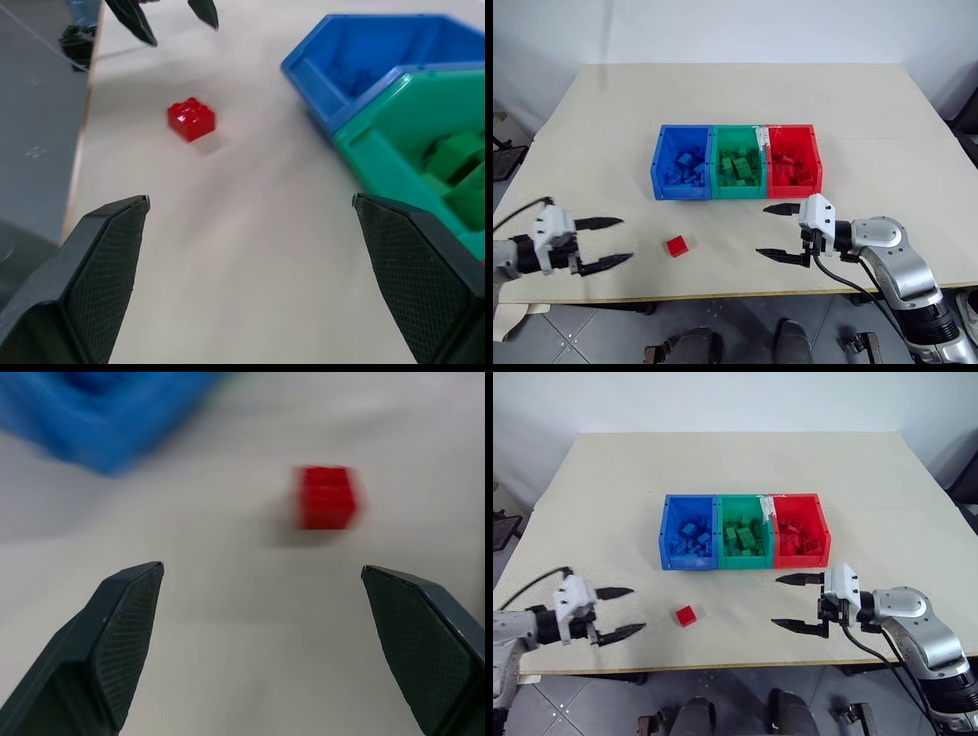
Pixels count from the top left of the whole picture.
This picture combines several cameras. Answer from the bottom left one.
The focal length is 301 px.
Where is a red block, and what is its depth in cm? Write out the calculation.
Location: (326, 496)
Edge pixels: (298, 497), (359, 497)
Span in the image = 359 - 298 = 61 px
True span ≈ 3.2 cm
Distance = focal length · true span / span in the image = 301 · 3.2 / 61 = 15.8 cm
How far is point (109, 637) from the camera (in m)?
0.062
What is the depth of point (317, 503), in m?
0.161
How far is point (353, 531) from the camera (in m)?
0.167
